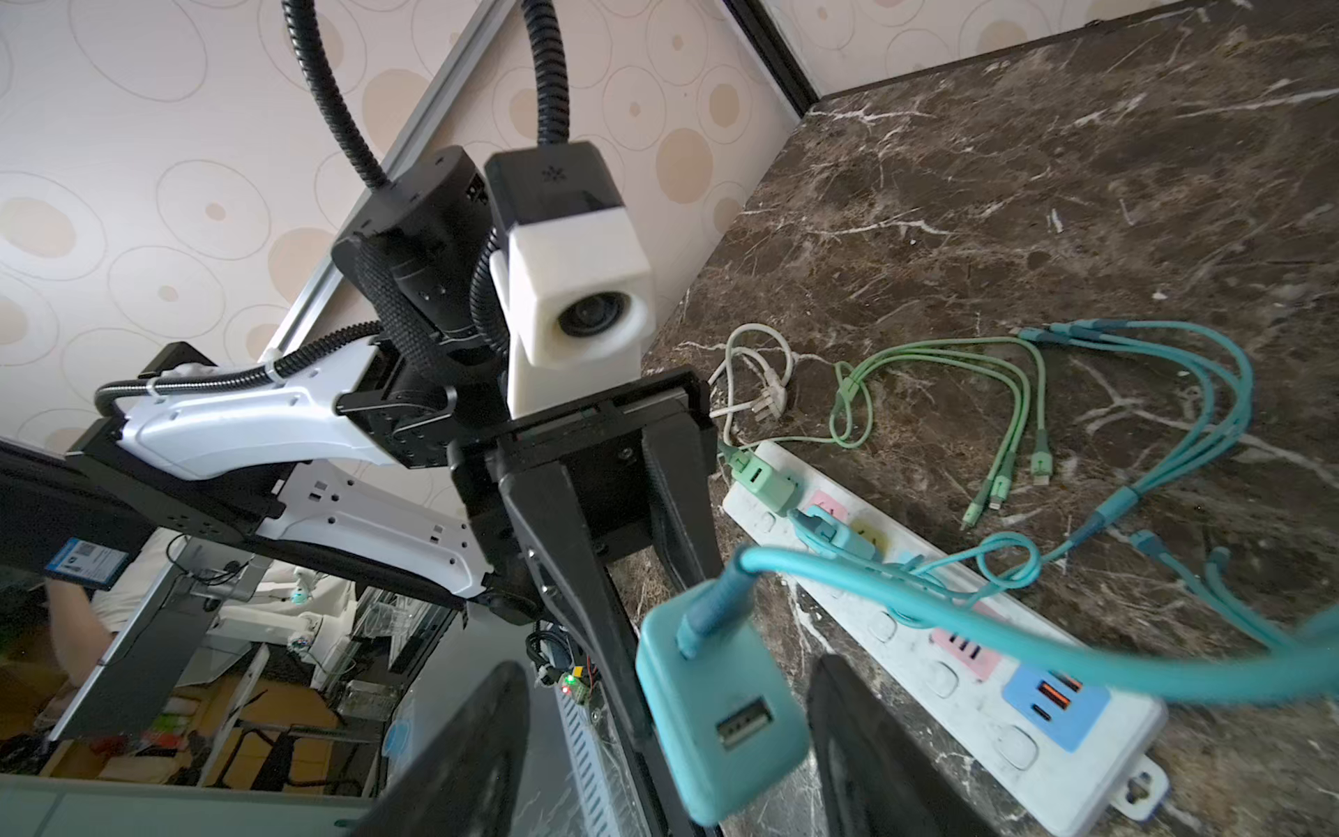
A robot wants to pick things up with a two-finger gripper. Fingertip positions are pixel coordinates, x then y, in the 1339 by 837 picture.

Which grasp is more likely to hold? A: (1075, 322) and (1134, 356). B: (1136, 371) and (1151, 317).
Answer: B

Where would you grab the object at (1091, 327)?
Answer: [[1084, 367], [1121, 310]]

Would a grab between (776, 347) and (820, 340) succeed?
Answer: No

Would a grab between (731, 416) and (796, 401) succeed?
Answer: Yes

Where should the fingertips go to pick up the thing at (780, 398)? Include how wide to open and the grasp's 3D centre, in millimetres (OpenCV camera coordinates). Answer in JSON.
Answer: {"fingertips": [[761, 386], [803, 384]], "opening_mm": 57, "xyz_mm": [124, -31, 508]}

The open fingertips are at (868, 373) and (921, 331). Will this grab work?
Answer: No

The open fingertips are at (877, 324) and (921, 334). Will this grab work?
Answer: No

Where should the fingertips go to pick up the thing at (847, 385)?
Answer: [[838, 375], [887, 395]]

